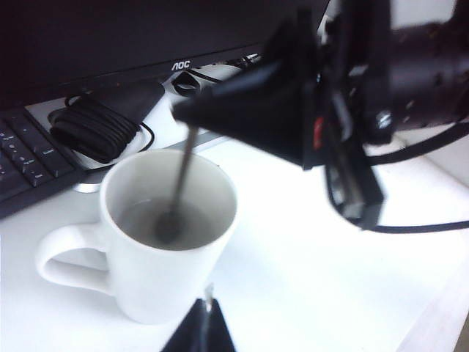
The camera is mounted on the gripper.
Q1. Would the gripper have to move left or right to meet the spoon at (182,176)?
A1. The answer is left.

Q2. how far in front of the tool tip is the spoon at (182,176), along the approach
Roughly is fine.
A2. The spoon at (182,176) is 14 centimeters ahead.

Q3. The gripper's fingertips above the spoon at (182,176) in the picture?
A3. No.

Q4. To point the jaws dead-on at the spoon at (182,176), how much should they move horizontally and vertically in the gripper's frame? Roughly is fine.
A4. The gripper should go 3 centimeters to the left and 3 centimeters down.

